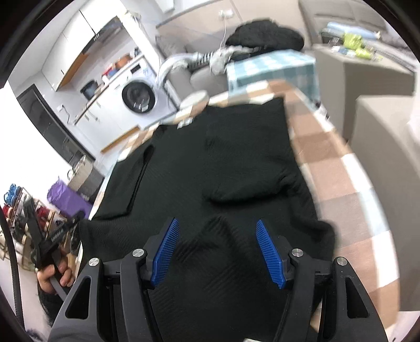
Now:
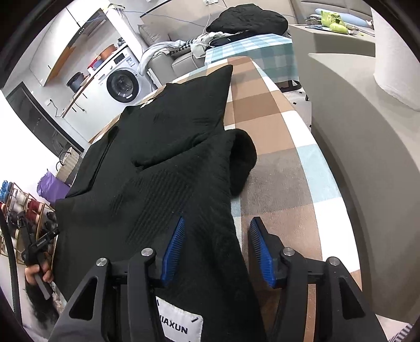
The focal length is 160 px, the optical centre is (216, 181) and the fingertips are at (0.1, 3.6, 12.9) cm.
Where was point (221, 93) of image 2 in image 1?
[282, 129]
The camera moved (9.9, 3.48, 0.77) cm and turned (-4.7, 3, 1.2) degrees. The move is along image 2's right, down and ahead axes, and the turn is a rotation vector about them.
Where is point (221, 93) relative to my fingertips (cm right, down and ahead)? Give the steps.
Match in image 1: (282, 129)
Lens distortion: too large to triangulate
Depth by eye ~ 25.5 cm
Right of the camera ~ 0.9 cm
Down from the camera ~ -15.8 cm
From the fingertips = (right, down, depth) - fingertips = (0.9, -15.8, 25.5) - (0.1, 3.6, 12.9) = (0.8, -19.4, 12.6) cm
Between the fingers? no
